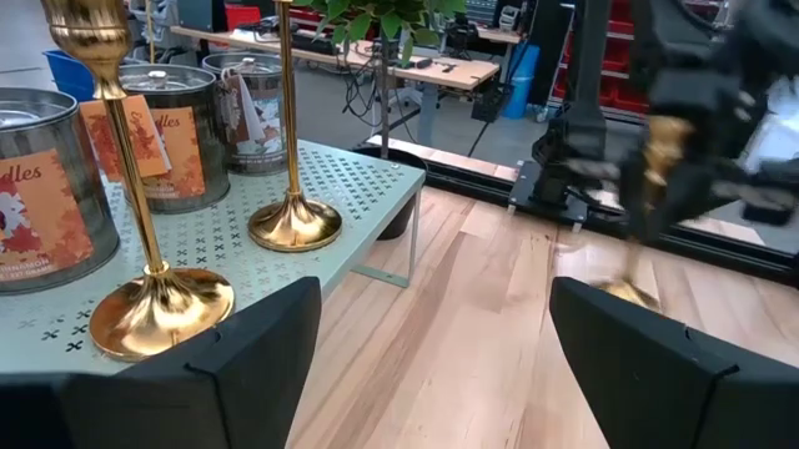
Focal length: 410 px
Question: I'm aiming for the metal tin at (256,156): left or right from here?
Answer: left

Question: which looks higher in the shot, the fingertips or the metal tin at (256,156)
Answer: the metal tin at (256,156)

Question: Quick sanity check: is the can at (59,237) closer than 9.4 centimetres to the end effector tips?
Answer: no

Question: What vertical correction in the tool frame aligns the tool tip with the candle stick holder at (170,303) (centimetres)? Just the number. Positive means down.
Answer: 4.8

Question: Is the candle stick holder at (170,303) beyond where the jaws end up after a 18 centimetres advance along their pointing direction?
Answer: no

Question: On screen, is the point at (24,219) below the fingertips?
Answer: no

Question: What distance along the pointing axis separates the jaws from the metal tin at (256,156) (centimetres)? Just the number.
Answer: 25.8

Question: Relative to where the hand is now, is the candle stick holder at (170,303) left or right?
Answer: left

